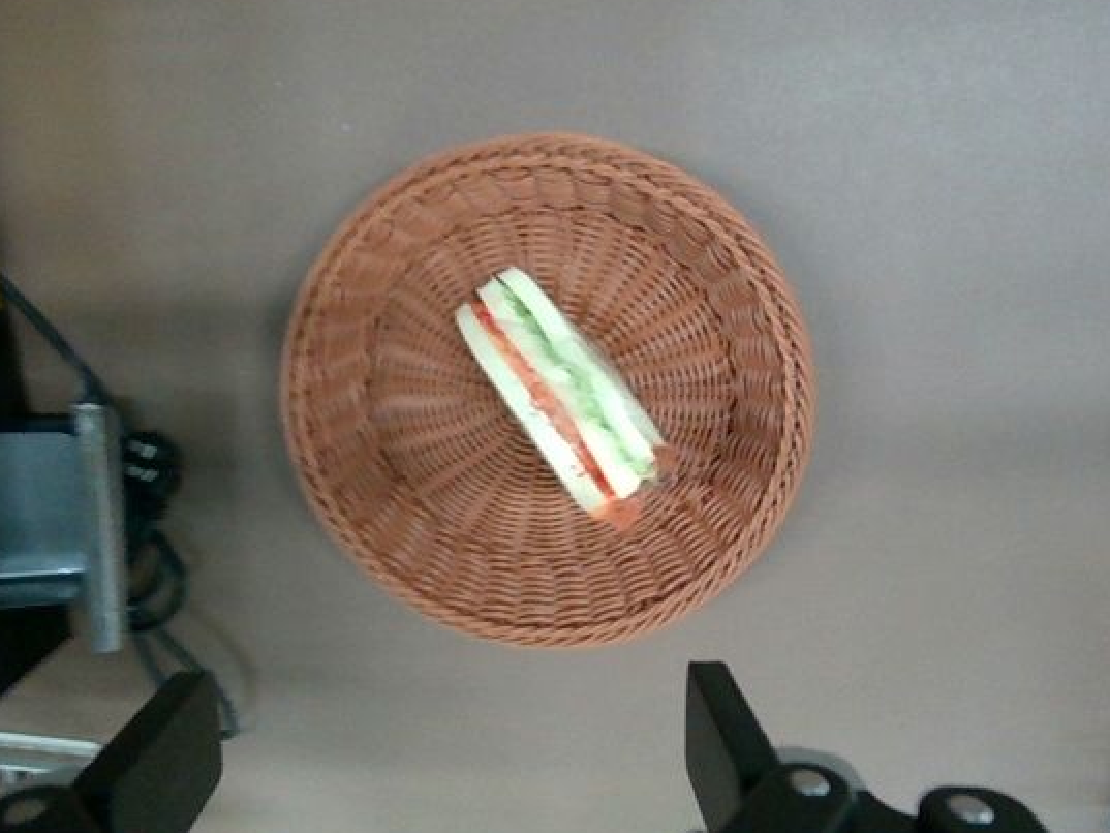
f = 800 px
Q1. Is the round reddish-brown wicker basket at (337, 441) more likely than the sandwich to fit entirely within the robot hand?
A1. No

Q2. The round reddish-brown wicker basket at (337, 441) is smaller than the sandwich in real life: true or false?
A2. False

